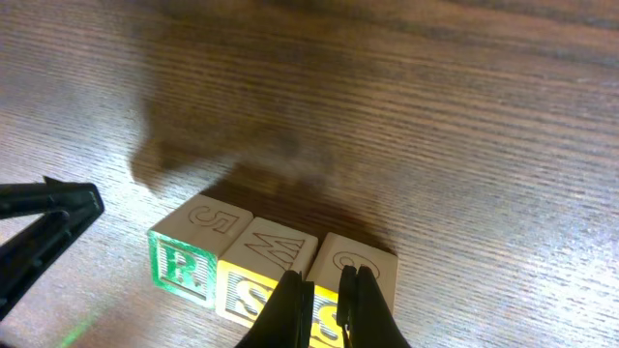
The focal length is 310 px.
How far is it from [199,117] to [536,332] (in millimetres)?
156

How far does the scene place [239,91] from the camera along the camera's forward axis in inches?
4.64

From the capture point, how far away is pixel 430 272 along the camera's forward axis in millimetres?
123

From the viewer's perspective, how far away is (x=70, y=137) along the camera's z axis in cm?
15.6

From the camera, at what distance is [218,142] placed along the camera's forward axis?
0.130 metres

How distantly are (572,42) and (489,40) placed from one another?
0.77 inches

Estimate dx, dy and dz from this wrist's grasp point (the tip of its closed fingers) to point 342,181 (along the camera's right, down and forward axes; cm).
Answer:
(1.4, -3.2, 2.4)

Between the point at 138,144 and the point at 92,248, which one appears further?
the point at 92,248

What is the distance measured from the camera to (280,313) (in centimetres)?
6.5

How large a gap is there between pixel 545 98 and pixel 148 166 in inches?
6.14

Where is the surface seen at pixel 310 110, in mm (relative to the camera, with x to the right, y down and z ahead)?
(2, -22, 112)

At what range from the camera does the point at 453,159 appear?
104mm

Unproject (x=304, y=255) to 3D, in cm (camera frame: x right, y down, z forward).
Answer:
(-0.1, 3.2, 12.0)

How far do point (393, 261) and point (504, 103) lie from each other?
0.067m

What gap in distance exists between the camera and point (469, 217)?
11.0 centimetres

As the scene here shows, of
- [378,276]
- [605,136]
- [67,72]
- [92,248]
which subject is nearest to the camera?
[605,136]

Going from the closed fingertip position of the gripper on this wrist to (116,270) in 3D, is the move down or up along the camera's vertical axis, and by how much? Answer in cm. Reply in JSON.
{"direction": "down", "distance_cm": 2.4}

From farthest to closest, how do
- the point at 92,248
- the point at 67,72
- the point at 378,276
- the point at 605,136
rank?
the point at 92,248, the point at 67,72, the point at 378,276, the point at 605,136

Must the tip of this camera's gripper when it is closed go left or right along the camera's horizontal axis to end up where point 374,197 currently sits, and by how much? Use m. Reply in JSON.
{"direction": "right", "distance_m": 0.026}

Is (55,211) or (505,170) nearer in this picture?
(505,170)

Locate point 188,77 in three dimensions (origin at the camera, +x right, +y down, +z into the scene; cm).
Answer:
(-4.6, -3.7, 12.2)

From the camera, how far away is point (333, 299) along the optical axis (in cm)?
10.7

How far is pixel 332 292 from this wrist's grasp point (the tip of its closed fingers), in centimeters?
1.6

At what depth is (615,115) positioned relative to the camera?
0.282 feet

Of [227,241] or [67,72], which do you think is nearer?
[227,241]

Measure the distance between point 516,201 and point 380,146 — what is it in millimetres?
48

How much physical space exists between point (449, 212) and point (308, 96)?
65 mm
